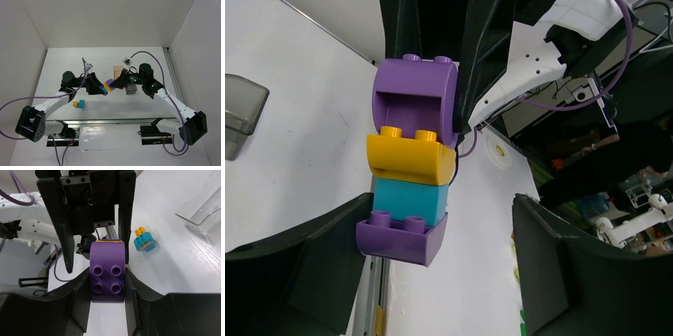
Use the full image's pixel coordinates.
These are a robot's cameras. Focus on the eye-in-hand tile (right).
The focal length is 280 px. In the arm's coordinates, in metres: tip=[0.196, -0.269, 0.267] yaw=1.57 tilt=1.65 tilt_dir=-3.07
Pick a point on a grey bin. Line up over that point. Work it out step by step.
Grey bin: at (239, 112)
Going straight down, the gripper lands at: (281, 316)
Error right in the image ~ -0.144 m
Error up in the image ~ 0.189 m
Image right, in the arm's axes = (cos(yaw), sin(yaw)) = (cos(1.57), sin(1.57)) = (0.001, 1.000)
Image up, in the arm's axes = (-sin(yaw), cos(yaw)) = (-1.000, 0.001)
Move = error right * image right + error up * image up = -0.144 * (0.001, 1.000) + 0.189 * (-1.000, 0.001) = (-0.189, -0.144) m
Goal = tip + move = (0.196, -0.269) + (-0.189, -0.144) = (0.007, -0.413) m
Length of the move = sqrt((-0.189)**2 + (-0.144)**2) = 0.238 m
Lined up before the move (within 0.02 m)? 0.238 >= 0.02, so no
